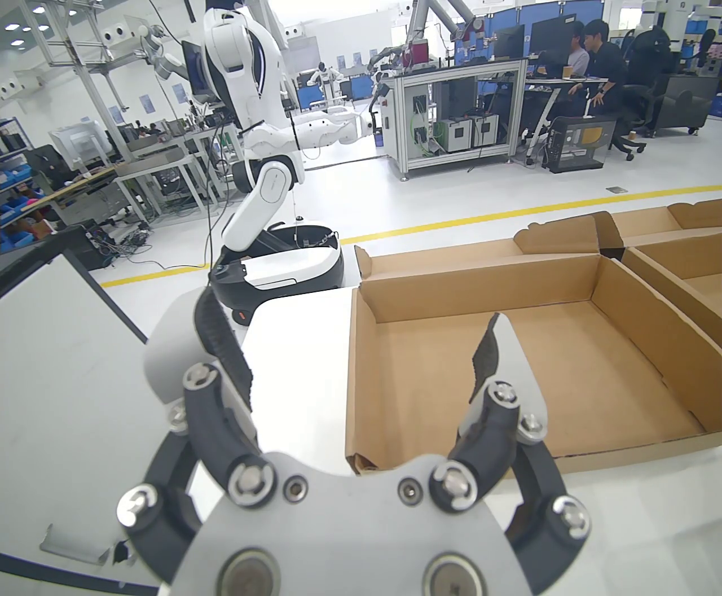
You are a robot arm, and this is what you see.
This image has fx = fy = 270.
The depth of pixel (279, 249) is one hundred fifty centimetres.
The distance from the camera to pixel (441, 242) is one hundred eighty-eight centimetres.
Pixel (203, 435) and pixel (81, 161) are four hundred thirty-six centimetres apart.
Checking pixel (161, 228) against pixel (303, 334), the farther from the camera turns out to be pixel (161, 228).
Along the camera's viewing axis, pixel (203, 435) is seven centimetres out.
Taking depth into account, pixel (279, 249) and pixel (161, 228) are two hundred fifty-two centimetres apart.
